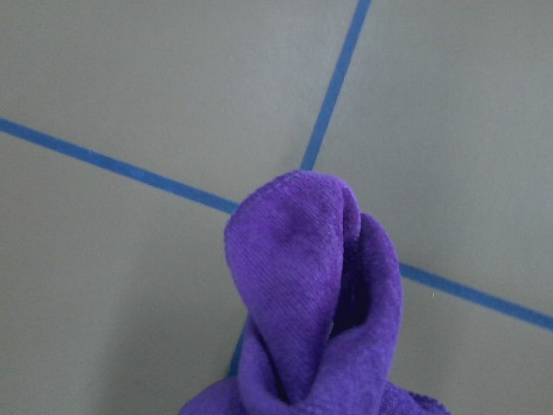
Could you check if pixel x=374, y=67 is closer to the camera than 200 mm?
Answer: No
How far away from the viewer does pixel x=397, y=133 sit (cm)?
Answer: 35 cm
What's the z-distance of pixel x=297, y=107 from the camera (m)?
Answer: 0.35 m
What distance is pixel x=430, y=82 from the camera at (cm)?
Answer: 36 cm
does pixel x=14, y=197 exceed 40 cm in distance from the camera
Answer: No
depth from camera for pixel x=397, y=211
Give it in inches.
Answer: 13 in
